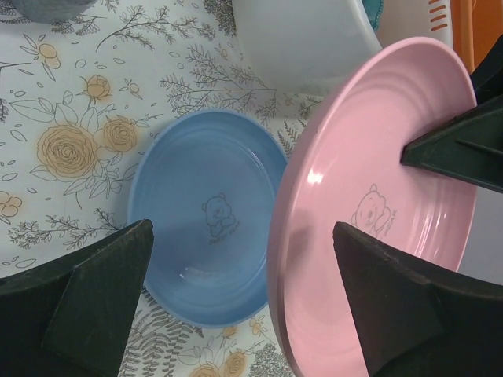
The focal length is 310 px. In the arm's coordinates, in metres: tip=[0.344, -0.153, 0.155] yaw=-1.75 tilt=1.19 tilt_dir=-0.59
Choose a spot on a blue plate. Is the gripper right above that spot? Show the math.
Blue plate: pixel (207, 181)
Going straight down, the gripper lands at: (127, 230)
Offset right in the picture ~ 0.074 m
Offset up in the picture ~ 0.048 m
Picture right, in the arm's axes = (cos(yaw), sin(yaw)) = (cos(-1.75), sin(-1.75)) = (-0.178, -0.984)
Picture up, in the arm's axes = (-sin(yaw), cos(yaw)) = (0.984, -0.178)
Move = offset right * picture right + offset up * picture up = 0.074 * (-0.178, -0.984) + 0.048 * (0.984, -0.178) = (0.034, -0.081) m
Target = tip + move = (0.344, -0.153) + (0.034, -0.081) = (0.378, -0.234) m
Distance to move = sqrt(0.034**2 + (-0.081)**2) = 0.088 m
Lined up (within 0.02 m)? 0.088 >= 0.02, so no
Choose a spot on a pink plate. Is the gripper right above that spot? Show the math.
Pink plate: pixel (344, 176)
Going straight down, the gripper lands at: (127, 230)
Offset right in the picture ~ 0.051 m
Offset up in the picture ~ 0.028 m
Picture right, in the arm's axes = (cos(yaw), sin(yaw)) = (cos(-1.75), sin(-1.75)) = (-0.178, -0.984)
Picture up, in the arm's axes = (-sin(yaw), cos(yaw)) = (0.984, -0.178)
Move = offset right * picture right + offset up * picture up = 0.051 * (-0.178, -0.984) + 0.028 * (0.984, -0.178) = (0.018, -0.055) m
Target = tip + move = (0.344, -0.153) + (0.018, -0.055) = (0.362, -0.208) m
Distance to move = sqrt(0.018**2 + (-0.055)**2) = 0.058 m
Lined up (within 0.02 m)? 0.058 >= 0.02, so no
